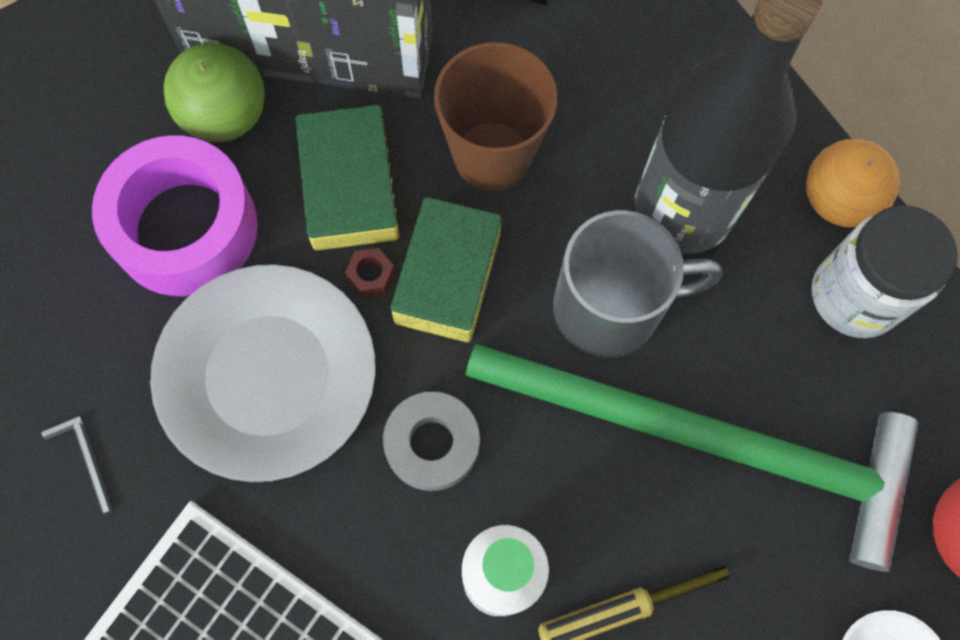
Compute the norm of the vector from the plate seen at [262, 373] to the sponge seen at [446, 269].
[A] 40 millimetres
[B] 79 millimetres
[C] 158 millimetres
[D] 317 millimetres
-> [C]
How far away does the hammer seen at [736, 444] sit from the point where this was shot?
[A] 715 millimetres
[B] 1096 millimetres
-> [A]
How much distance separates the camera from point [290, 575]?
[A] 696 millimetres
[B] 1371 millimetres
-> [A]
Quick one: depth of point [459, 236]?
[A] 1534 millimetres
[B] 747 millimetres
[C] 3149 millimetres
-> [B]
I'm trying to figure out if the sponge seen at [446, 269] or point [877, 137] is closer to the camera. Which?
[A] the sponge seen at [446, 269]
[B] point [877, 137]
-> [A]
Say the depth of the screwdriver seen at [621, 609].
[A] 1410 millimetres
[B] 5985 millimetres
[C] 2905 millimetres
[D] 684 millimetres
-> [D]
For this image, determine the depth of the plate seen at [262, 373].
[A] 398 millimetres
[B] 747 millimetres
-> [B]
